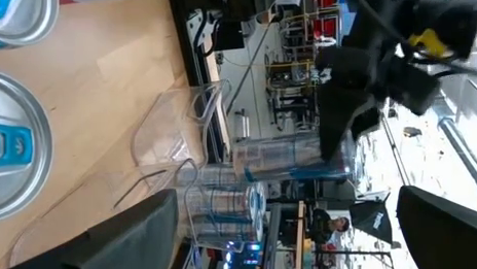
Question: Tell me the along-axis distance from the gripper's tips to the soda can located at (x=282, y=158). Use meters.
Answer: I'd say 0.271 m.

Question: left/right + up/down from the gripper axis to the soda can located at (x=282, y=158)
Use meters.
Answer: You'd move 0.024 m to the right and 0.093 m down.

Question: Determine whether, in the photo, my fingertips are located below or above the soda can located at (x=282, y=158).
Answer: The fingertips appear below the soda can located at (x=282, y=158) in the photo.

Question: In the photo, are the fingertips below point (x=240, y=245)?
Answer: No.

